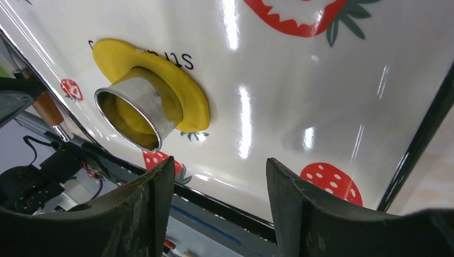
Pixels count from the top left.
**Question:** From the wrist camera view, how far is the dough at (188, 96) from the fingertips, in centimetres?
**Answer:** 5.4 cm.

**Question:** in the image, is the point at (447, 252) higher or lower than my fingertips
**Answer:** Lower.

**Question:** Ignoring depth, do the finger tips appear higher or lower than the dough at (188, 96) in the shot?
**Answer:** Lower.

